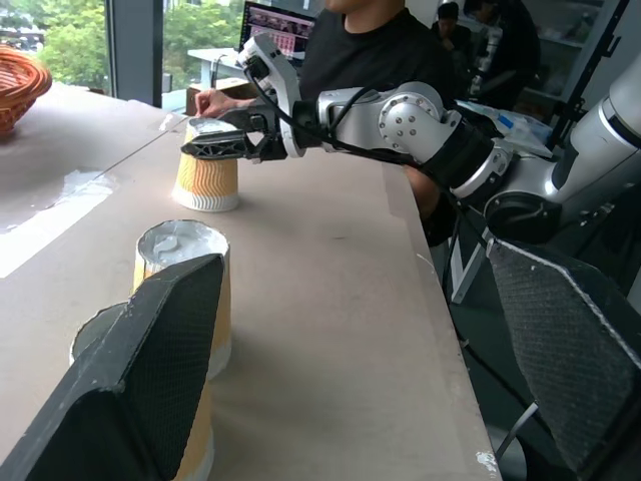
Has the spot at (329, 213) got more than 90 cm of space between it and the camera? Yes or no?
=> no
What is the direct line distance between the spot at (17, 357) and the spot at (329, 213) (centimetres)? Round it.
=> ~33 cm
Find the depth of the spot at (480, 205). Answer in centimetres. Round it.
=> ~38 cm
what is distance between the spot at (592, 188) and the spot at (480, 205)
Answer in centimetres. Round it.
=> ~9 cm
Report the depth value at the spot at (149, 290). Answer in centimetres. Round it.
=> ~7 cm
